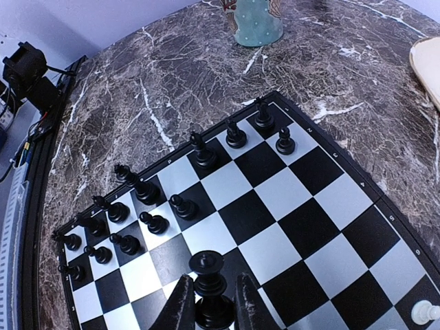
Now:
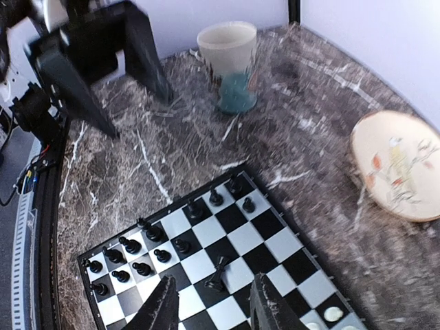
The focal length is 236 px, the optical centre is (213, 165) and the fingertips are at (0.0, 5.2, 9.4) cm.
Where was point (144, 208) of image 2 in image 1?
[141, 163]
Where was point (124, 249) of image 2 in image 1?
[107, 217]
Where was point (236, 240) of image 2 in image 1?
[267, 197]
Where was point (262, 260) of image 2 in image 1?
[310, 228]
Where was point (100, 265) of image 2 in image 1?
[79, 240]
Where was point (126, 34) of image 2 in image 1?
out of view
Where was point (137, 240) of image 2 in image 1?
[125, 204]
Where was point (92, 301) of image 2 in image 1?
[67, 289]
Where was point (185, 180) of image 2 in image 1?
[196, 123]
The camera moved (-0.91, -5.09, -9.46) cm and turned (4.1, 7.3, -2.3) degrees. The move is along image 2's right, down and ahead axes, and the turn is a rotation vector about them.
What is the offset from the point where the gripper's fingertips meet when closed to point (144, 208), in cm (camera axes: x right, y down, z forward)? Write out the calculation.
Match in image 1: (141, 163)
Lens distortion: small
With the camera's turn undone = (141, 163) rotated by (-4.1, -7.3, 2.3) degrees = (106, 177)
Shift in x = 106 − 144 = -38 px
Pixels from centre = 106 − 213 = -107 px
Depth = (focal length × move right − pixels from centre × move ahead) ÷ shift = (236 × (-0.91) − (-107) × (-9.46)) ÷ (-38) = (-214.76 − 1012.22) ÷ (-38) = -1226.98 ÷ (-38) = 32.3 cm
Right of the camera ≈ -9.9 cm
Down from the camera ≈ 6.1 cm
From the fingertips = (right, down, depth) − fingertips = (-9.9, 6.1, 32.3) − (0.0, 5.2, 9.4) = (-9.9, 0.9, 22.9) cm
Between the fingers? no
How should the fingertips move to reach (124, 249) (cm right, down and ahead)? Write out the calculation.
Match in image 1: (107, 217)
Lens distortion: noticeable, but triangulation still works here
With the camera's turn undone = (107, 217) rotated by (-4.1, -7.3, 2.3) degrees = (63, 234)
Shift in x = 63 − 124 = -61 px
Pixels from centre = 63 − 213 = -150 px
Depth = (focal length × move right − pixels from centre × move ahead) ÷ shift = (236 × (-0.91) − (-150) × (-9.46)) ÷ (-61) = (-214.76 − 1419) ÷ (-61) = -1633.76 ÷ (-61) = 26.8 cm
Right of the camera ≈ -11.2 cm
Down from the camera ≈ 10.6 cm
From the fingertips = (right, down, depth) − fingertips = (-11.2, 10.6, 26.8) − (0.0, 5.2, 9.4) = (-11.2, 5.4, 17.4) cm
Between the fingers? no
